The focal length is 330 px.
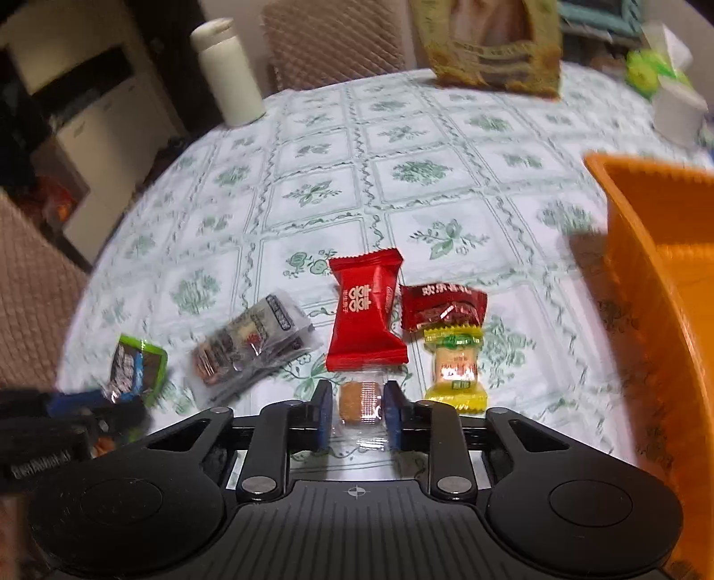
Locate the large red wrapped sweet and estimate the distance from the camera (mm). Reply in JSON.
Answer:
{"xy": [367, 314], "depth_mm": 172}

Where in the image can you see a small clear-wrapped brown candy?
(360, 399)

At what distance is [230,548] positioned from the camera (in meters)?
0.039

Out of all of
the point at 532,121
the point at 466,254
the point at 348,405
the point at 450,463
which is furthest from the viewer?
the point at 532,121

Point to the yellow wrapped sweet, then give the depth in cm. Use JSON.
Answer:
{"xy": [455, 373], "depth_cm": 15.9}

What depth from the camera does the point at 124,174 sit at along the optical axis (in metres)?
1.832

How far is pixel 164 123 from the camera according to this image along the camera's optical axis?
2281 millimetres

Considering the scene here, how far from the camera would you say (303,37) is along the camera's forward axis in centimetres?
79.1

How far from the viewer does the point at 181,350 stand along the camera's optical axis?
0.219 meters

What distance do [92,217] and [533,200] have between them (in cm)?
226.0

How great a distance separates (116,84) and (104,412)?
283.2 centimetres

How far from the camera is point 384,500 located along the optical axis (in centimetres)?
5.3

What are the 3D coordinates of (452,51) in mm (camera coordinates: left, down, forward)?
(-130, -346, 338)

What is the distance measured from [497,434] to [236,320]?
165 millimetres

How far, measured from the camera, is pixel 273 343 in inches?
7.11

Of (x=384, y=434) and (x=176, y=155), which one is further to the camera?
(x=176, y=155)

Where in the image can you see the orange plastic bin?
(661, 276)

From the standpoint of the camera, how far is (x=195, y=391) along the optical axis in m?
0.177

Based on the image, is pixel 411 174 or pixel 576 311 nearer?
pixel 576 311

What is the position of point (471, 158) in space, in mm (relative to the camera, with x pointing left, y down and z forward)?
(-107, -140, 275)

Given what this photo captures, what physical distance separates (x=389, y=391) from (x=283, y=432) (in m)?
0.050
